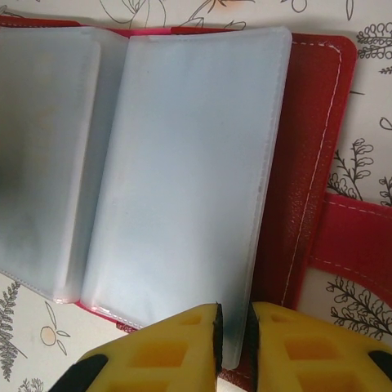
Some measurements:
Would you say the red cover at <311, 163> is left or right of the gripper? Right
Using the camera on my hand, how far up or down is the red cover at <311, 163> from where I point (m)? A rough figure will do. Up by 0.04 m
Estimate the camera's range to the red cover at <311, 163>. (in m) A rough figure will do. 0.09 m
